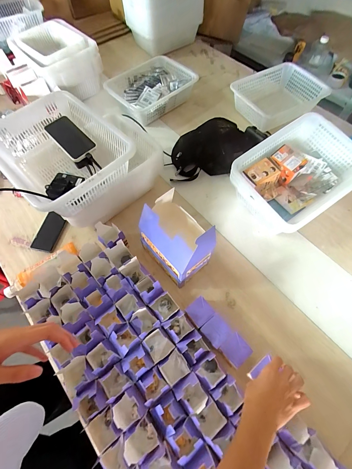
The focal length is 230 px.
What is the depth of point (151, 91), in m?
0.97
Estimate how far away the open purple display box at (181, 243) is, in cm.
63.4
